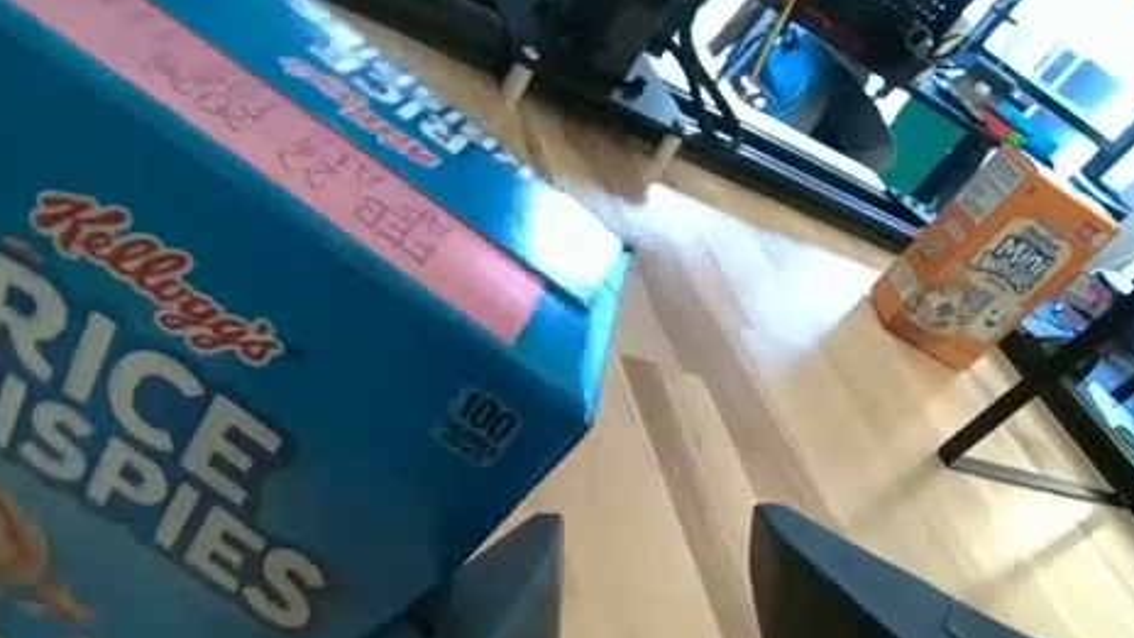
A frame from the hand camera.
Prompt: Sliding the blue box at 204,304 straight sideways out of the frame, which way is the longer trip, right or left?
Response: right

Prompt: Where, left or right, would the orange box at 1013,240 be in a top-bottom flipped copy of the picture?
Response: right

